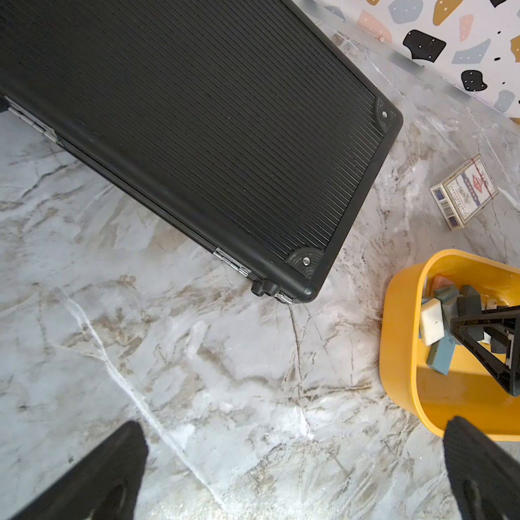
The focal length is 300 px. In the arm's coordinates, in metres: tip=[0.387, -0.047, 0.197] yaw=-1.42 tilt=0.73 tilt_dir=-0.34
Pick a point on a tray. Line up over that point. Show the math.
Tray: pixel (400, 356)
Going straight down, the gripper lands at: (213, 359)
Offset right in the picture ≈ 0.162 m
Offset up in the picture ≈ 0.001 m
Picture right, in the arm's axes = (cos(yaw), sin(yaw)) = (cos(-1.42), sin(-1.42)) = (0.150, -0.989)
Picture up, in the arm's axes = (-sin(yaw), cos(yaw)) = (0.989, 0.150)
Move = offset right × picture right + offset up × picture up = 0.162 × (0.150, -0.989) + 0.001 × (0.989, 0.150) = (0.025, -0.160) m
New position = tip + move = (0.387, -0.047) + (0.025, -0.160) = (0.412, -0.207) m
Distance to move = √(0.025² + (-0.160)²) = 0.162 m
Lined up already (within 0.02 m)? 0.162 ≥ 0.02, so no
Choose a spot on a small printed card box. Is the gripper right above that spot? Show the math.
Small printed card box: pixel (464, 190)
Going straight down, the gripper lands at: (213, 359)
Offset right in the picture ≈ 0.294 m
Offset up in the picture ≈ 0.179 m
Picture right, in the arm's axes = (cos(yaw), sin(yaw)) = (cos(-1.42), sin(-1.42)) = (0.150, -0.989)
Picture up, in the arm's axes = (-sin(yaw), cos(yaw)) = (0.989, 0.150)
Move = offset right × picture right + offset up × picture up = 0.294 × (0.150, -0.989) + 0.179 × (0.989, 0.150) = (0.221, -0.264) m
New position = tip + move = (0.387, -0.047) + (0.221, -0.264) = (0.608, -0.311) m
Distance to move = √(0.221² + (-0.264)²) = 0.344 m
Lined up (within 0.02 m)? 0.344 ≥ 0.02, so no
